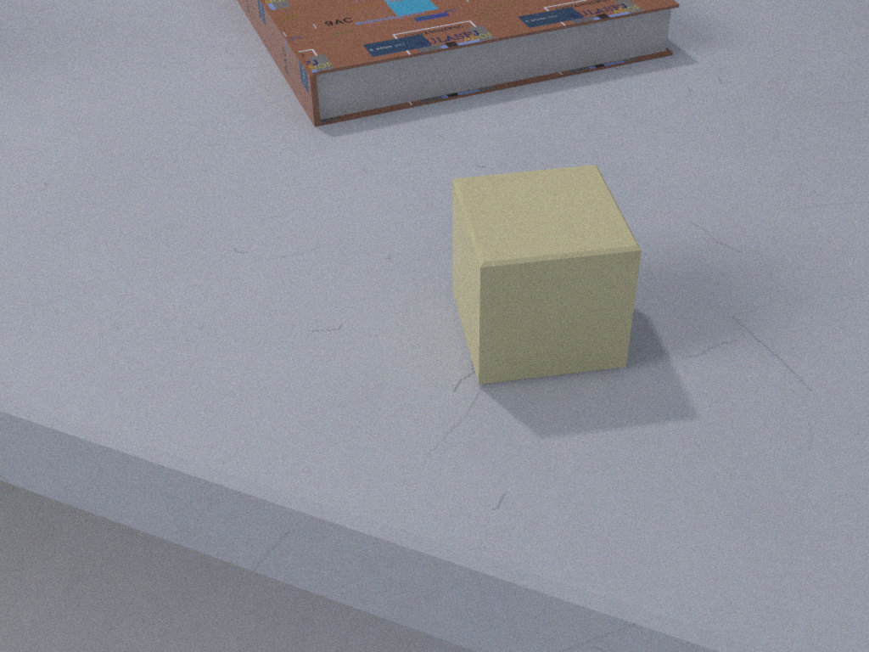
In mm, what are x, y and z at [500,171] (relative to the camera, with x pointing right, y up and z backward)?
(19, 44, -302)

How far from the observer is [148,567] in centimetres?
120.9

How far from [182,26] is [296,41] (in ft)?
0.236

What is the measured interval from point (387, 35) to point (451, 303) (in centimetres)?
11.4

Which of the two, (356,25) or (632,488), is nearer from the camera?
(632,488)

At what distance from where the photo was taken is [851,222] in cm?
27.9

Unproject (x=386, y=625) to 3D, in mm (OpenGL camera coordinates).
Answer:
(-51, -320, -1146)

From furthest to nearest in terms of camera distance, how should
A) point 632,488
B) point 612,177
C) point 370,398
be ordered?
point 612,177 → point 370,398 → point 632,488

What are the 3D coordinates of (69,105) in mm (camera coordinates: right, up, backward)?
(-115, 69, -335)

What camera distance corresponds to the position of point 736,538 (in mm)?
200

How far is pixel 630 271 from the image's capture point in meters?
0.219

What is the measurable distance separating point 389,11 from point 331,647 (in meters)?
0.902

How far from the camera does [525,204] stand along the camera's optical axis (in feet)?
0.750

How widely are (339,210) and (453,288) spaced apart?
49 millimetres

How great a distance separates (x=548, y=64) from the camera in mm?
342

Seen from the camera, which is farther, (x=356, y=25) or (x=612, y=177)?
(x=356, y=25)

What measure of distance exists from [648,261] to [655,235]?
0.012m

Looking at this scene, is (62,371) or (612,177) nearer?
(62,371)

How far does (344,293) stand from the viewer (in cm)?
26.0

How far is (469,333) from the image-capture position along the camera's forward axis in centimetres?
23.8

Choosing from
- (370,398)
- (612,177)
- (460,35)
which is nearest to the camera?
(370,398)

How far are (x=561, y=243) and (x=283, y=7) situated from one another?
6.82 inches

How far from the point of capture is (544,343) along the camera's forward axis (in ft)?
0.749
